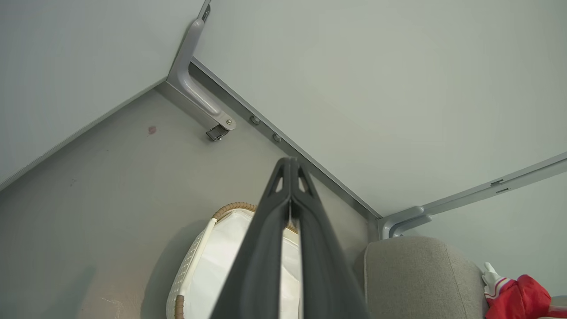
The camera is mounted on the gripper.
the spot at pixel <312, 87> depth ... 23.8 inches
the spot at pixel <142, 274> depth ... 15.0 inches
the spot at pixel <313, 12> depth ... 19.2 inches
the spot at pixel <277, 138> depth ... 31.9 inches
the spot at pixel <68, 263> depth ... 12.8 inches
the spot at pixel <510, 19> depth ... 16.1 inches
